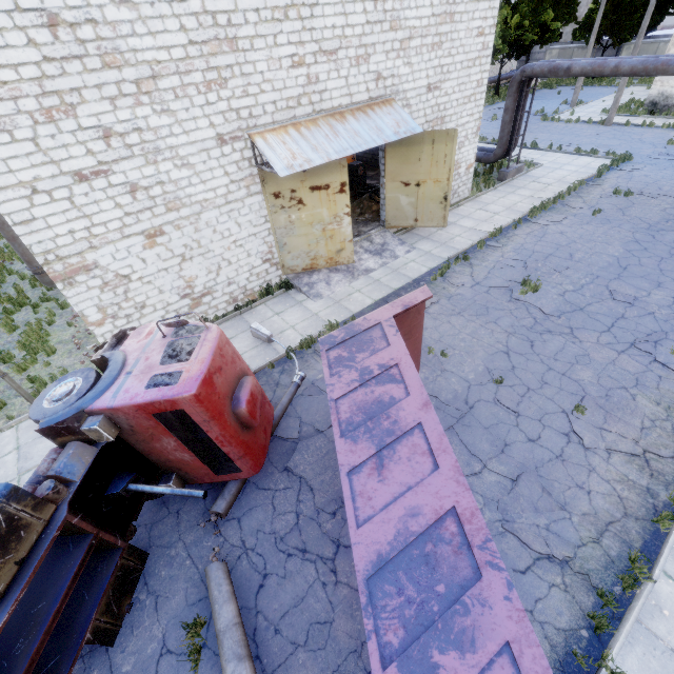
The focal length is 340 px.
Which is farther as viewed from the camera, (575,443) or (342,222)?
(342,222)

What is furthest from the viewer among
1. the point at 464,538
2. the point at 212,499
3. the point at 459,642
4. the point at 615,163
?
the point at 615,163

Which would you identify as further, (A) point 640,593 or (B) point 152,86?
(B) point 152,86

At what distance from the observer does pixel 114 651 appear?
18.4 ft

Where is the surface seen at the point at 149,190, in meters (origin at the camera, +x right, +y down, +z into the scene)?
(-5.16, -4.03, 9.24)

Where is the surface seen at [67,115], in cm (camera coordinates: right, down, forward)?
(-608, -501, 761)

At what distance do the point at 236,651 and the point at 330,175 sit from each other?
1198 cm

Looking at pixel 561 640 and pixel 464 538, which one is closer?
pixel 464 538

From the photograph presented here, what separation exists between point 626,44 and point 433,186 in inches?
1893

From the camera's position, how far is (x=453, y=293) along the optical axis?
12.1 m

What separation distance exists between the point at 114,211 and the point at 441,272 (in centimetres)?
1064

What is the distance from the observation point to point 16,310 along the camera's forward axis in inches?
555

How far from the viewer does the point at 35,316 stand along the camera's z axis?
13.8 m

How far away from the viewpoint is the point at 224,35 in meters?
8.67

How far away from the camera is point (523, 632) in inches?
116

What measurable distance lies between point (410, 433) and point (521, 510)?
3861 millimetres

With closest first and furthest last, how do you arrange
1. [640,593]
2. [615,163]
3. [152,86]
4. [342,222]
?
[640,593], [152,86], [342,222], [615,163]

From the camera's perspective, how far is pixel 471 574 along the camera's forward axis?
10.9ft

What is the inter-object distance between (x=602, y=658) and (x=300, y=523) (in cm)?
505

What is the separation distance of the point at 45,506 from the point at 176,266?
291 inches

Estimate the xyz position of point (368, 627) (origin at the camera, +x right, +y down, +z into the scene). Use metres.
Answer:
(0.28, 2.66, 3.09)

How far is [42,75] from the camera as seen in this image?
23.3ft

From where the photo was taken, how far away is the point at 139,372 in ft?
19.8
